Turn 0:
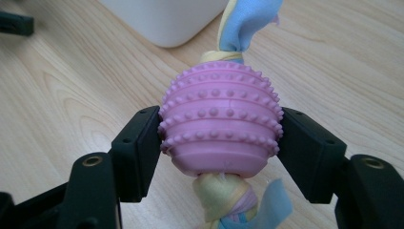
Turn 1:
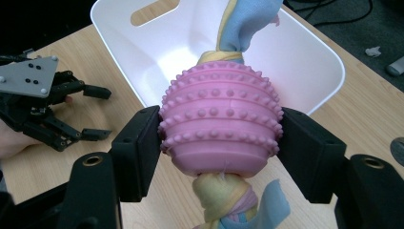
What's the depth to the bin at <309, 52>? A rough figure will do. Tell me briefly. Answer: Estimated at 22 cm.
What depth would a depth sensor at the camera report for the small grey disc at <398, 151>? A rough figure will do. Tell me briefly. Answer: Approximately 31 cm.
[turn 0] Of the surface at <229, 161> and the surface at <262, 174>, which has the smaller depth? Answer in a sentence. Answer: The surface at <229, 161> is closer to the camera.
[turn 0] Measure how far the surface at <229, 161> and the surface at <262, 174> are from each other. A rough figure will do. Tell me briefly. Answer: Around 11 cm.
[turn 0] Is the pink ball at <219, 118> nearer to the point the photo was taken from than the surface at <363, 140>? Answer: yes
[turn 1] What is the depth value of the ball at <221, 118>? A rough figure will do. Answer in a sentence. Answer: That's 8 cm.
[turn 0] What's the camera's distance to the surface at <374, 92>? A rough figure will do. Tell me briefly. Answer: About 19 cm from the camera.
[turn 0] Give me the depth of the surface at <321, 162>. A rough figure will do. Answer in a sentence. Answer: It's about 7 cm away.
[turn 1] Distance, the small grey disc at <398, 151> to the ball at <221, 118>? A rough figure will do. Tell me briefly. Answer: Around 37 cm, point to point.
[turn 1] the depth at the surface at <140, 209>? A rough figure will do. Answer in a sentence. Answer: It's roughly 28 cm from the lens.
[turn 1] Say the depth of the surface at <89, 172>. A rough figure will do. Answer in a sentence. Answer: The surface at <89, 172> sits about 6 cm away.
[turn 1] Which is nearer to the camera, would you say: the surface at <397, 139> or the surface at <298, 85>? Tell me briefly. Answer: the surface at <298, 85>
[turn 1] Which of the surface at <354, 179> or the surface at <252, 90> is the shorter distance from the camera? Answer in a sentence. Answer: It looks like the surface at <354, 179> is nearer.
